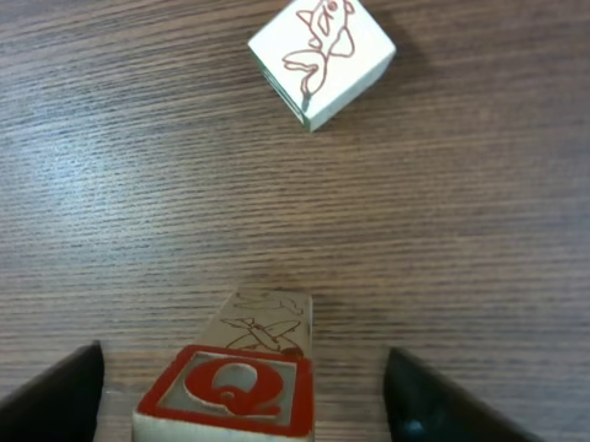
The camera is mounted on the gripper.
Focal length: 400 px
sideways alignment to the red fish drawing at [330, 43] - right: 2.4 cm
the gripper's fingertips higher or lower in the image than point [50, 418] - higher
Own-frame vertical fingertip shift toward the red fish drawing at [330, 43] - up
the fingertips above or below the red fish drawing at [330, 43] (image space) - below
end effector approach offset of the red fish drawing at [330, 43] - 5.0 cm
